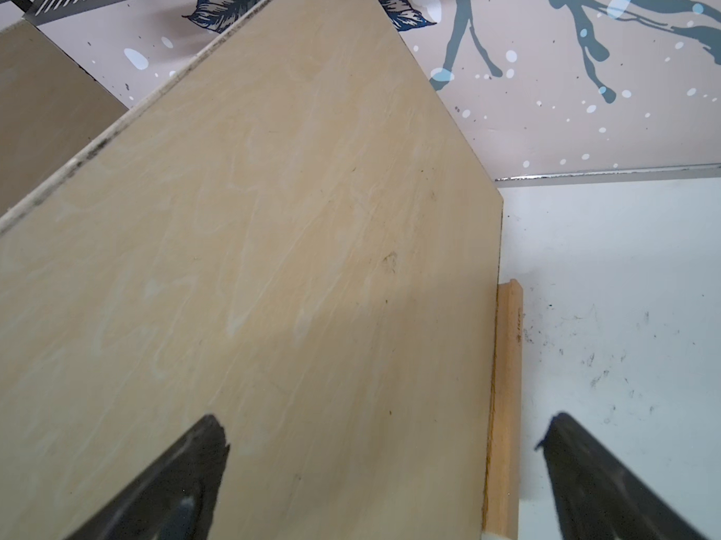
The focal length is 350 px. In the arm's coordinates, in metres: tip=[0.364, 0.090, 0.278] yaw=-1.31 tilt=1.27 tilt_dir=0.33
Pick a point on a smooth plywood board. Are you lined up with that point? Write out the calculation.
Smooth plywood board: at (253, 270)
Going straight down, the gripper lands at: (452, 535)
Gap right in the picture ~ -0.062 m
Gap up in the picture ~ 0.067 m
Picture right, in the arm's axes = (cos(yaw), sin(yaw)) = (cos(-1.31), sin(-1.31)) = (0.258, -0.966)
Picture up, in the arm's axes = (-sin(yaw), cos(yaw)) = (0.966, 0.258)
Move = gap right * picture right + gap up * picture up = -0.062 * (0.258, -0.966) + 0.067 * (0.966, 0.258) = (0.049, 0.077) m
New position = tip + move = (0.364, 0.090) + (0.049, 0.077) = (0.413, 0.167) m
Distance to move = sqrt(0.049**2 + 0.077**2) = 0.091 m
Lined up (within 0.02 m)? 0.091 >= 0.02, so no
